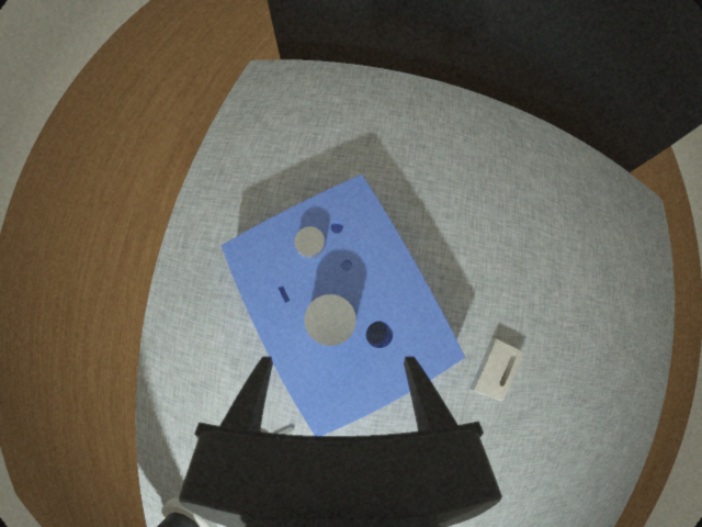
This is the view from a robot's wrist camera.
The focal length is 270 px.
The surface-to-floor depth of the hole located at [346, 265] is 5 millimetres.
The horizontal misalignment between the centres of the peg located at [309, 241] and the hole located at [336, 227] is 30 millimetres.
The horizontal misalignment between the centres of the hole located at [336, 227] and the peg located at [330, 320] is 88 millimetres.
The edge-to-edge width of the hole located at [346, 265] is 11 millimetres.
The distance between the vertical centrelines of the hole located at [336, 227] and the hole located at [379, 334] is 109 millimetres.
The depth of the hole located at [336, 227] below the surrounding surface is 8 millimetres.
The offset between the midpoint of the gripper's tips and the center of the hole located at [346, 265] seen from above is 69 millimetres.
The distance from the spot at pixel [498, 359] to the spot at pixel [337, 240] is 222 millimetres.
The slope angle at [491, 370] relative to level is 0°.
